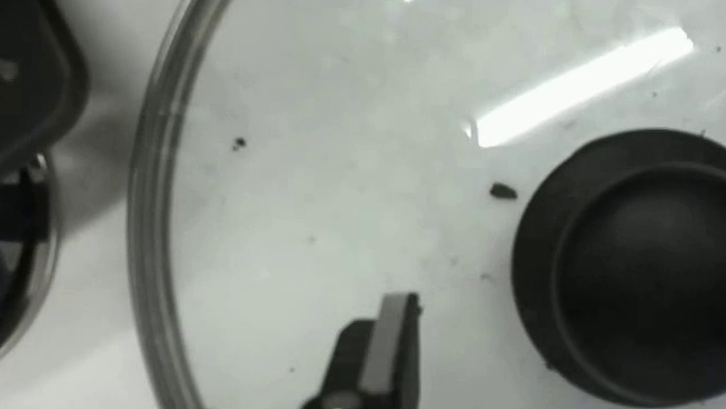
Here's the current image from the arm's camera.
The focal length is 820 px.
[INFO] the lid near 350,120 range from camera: 21.6 cm
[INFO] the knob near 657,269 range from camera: 17.2 cm
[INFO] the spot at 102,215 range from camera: 23.2 cm
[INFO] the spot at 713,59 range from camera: 19.7 cm
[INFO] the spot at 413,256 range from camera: 21.5 cm
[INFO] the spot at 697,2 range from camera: 19.7 cm
